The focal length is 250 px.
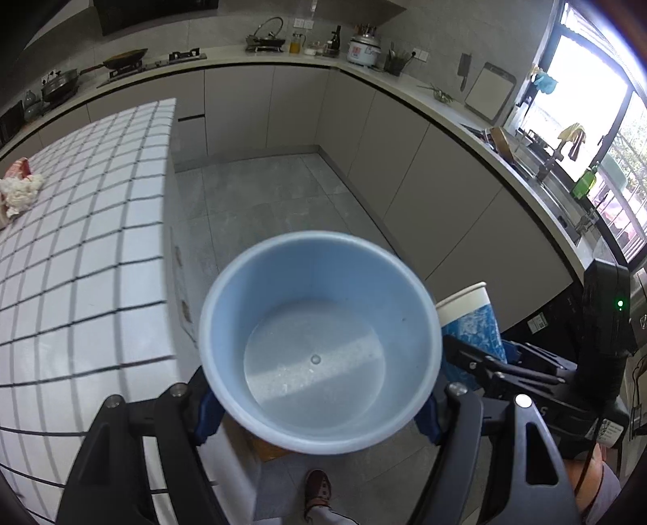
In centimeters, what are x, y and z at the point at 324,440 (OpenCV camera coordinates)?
(0.3, 5.2, 6.5)

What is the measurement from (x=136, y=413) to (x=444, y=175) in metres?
1.152

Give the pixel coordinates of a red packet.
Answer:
[18,168]

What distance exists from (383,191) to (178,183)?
1.337 m

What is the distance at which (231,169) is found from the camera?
62.27 inches

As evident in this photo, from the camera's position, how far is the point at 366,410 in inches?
3.81

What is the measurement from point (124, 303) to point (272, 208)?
137.0 cm

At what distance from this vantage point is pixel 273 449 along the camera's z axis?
1.476 feet

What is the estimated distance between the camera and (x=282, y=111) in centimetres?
143.1

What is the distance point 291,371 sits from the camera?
0.345ft

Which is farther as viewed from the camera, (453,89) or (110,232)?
(453,89)

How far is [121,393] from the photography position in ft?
0.332

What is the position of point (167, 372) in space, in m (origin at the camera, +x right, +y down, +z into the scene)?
(-0.086, 0.056, 0.118)

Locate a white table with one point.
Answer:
(81,250)

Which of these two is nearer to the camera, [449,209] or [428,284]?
[449,209]

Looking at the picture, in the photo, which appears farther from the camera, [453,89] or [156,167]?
[453,89]

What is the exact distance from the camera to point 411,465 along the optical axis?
0.785 metres

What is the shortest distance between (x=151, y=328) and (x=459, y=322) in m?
0.214

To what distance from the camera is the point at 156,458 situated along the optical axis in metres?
0.087
